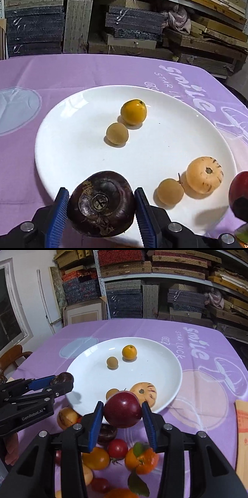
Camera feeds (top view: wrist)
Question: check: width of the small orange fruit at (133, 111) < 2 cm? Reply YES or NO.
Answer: NO

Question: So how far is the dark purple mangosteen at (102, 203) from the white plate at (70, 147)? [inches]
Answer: 5.1

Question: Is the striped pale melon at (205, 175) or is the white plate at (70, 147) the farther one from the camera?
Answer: white plate

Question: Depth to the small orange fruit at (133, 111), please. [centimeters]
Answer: 25.0

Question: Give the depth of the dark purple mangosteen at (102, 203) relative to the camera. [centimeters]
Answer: 10.8

